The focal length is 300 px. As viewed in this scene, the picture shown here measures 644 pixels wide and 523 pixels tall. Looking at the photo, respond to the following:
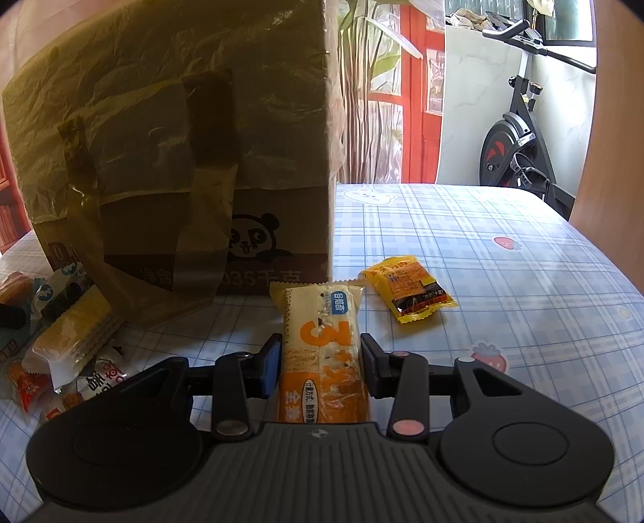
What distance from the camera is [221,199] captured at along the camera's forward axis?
156 millimetres

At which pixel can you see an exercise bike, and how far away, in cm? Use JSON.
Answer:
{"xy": [519, 133], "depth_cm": 89.8}

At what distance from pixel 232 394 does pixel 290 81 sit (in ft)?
0.454

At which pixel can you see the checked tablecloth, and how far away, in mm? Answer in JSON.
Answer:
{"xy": [503, 290], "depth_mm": 204}

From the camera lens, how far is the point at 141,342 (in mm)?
177

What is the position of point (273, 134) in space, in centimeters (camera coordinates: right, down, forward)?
(-2.3, -7.0, 14.5)

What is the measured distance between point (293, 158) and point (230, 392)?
0.123 metres

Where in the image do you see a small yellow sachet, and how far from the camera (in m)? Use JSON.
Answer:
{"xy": [409, 290], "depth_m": 0.193}

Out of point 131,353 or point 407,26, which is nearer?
point 131,353

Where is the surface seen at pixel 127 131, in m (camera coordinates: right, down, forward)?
(-0.116, -0.083, 0.142)

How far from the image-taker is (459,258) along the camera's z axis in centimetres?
24.3

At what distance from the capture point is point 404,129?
560 millimetres

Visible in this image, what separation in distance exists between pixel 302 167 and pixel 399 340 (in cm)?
11.5

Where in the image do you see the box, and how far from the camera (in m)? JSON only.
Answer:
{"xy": [181, 153], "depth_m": 0.151}

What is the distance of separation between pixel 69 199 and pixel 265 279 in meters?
0.160

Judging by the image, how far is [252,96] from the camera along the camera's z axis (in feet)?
0.436

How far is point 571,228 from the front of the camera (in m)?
0.287

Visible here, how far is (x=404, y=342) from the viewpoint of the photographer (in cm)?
17.3

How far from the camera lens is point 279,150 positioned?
150 mm

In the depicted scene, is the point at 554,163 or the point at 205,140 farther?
the point at 554,163

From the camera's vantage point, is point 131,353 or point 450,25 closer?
point 131,353
